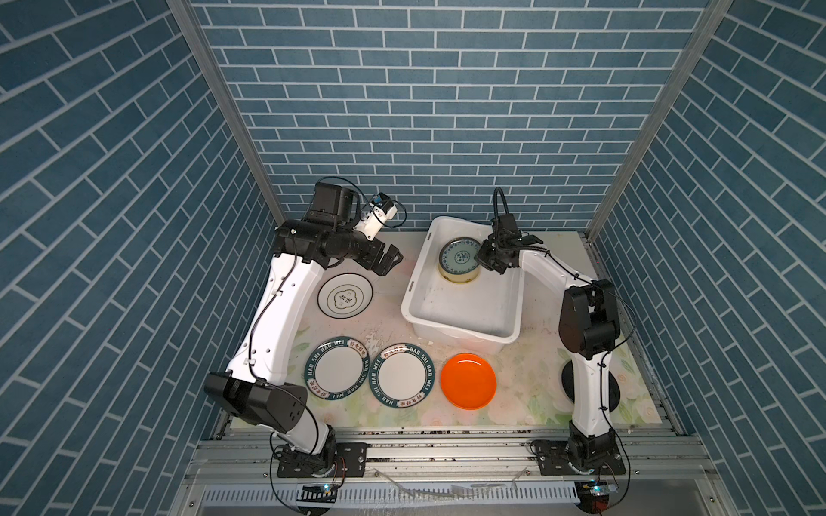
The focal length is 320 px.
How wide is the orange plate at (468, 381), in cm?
15.3
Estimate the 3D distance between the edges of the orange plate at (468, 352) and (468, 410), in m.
0.15
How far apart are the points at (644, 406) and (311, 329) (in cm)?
95.7
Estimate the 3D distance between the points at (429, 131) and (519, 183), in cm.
35.9
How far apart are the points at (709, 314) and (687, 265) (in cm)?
13.1
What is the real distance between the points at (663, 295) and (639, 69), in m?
0.62
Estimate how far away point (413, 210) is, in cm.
118.0
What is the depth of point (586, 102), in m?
0.89
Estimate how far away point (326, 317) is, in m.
1.00
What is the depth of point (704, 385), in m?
0.76
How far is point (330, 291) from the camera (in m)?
1.05
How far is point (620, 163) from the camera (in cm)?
104.5
